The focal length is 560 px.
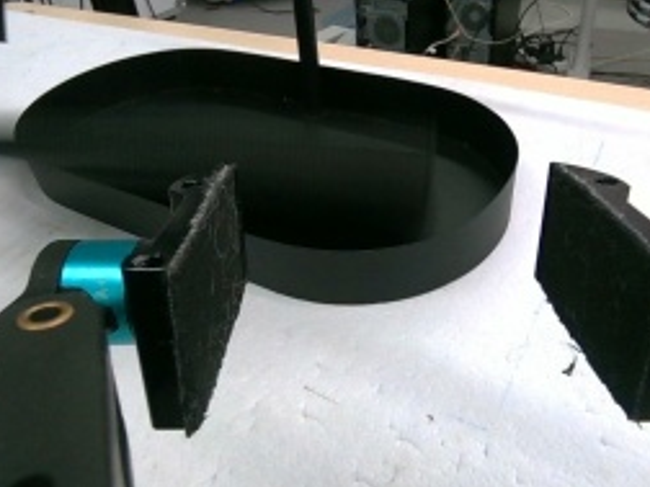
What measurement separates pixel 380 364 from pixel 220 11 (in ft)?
9.191

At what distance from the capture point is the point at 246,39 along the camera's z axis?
507mm

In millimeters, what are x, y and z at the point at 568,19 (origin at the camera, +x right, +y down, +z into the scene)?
(922, -850, 2064)

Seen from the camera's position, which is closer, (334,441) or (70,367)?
(70,367)

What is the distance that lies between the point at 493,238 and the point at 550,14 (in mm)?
2215

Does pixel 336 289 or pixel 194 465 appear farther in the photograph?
pixel 336 289

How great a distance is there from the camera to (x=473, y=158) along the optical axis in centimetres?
30.6

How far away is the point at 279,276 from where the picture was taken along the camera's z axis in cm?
23.5

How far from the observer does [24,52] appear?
1.711 feet

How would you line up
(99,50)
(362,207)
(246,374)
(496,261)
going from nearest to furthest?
(246,374)
(496,261)
(362,207)
(99,50)

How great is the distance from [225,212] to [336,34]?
6.685 ft

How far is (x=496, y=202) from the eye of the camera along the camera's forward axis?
0.230 meters

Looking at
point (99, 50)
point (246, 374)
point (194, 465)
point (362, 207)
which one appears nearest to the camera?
point (194, 465)

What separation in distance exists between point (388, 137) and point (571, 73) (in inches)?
60.48

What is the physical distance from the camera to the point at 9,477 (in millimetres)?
51

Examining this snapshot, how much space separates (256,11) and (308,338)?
2708mm

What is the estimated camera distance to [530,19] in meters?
2.016

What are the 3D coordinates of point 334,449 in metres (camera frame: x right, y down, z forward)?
(0.003, 0.067, 0.184)

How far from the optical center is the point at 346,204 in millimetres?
287

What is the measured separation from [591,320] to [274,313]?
15.8 centimetres

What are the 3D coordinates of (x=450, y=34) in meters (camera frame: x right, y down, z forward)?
(0.383, -0.640, 1.689)

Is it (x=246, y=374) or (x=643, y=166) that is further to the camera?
(x=643, y=166)

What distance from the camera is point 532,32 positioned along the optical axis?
1.956 m
